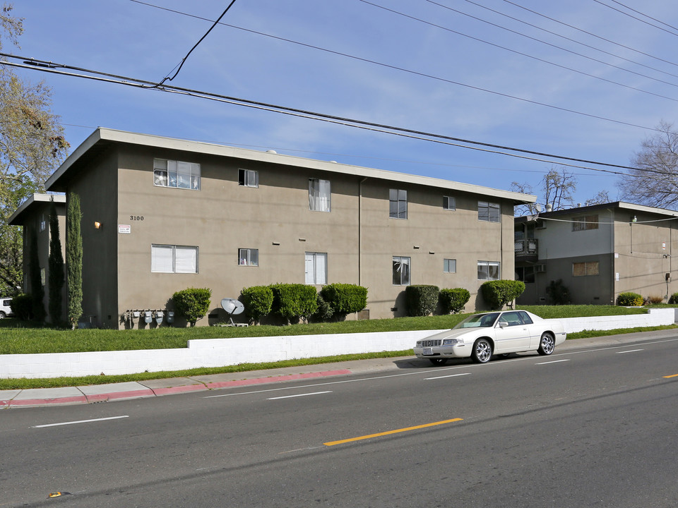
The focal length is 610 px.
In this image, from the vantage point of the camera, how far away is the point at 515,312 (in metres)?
18.1

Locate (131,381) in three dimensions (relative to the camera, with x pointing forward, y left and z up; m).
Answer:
(14.73, 5.00, -3.07)

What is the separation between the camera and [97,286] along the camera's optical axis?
23622 mm

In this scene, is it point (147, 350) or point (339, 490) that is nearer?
point (339, 490)

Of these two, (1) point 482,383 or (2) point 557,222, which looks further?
(2) point 557,222

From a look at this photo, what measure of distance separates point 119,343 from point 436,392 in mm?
9249

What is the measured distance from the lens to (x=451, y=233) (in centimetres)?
3023

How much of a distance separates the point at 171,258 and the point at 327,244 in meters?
6.75

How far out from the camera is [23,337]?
16910 mm

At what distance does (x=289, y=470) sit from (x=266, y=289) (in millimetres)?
16632

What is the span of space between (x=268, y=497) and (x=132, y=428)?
4.23 metres

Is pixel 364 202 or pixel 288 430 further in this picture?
pixel 364 202

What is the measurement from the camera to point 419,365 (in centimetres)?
1747

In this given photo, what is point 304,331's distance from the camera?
2005 cm

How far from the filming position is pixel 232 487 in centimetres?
576

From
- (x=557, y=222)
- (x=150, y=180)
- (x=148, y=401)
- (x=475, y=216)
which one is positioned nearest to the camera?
(x=148, y=401)

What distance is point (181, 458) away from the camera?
6.94 metres

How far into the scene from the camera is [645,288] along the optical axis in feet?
136

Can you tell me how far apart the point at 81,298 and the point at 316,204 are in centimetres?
986

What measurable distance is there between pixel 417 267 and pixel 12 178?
2662 cm

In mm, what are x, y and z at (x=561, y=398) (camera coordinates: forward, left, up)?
(10265, -3758, -2443)

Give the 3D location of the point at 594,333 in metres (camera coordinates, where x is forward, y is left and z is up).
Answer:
(26.22, -11.04, -3.43)

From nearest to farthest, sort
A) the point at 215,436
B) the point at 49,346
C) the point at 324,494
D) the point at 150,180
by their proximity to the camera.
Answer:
the point at 324,494, the point at 215,436, the point at 49,346, the point at 150,180
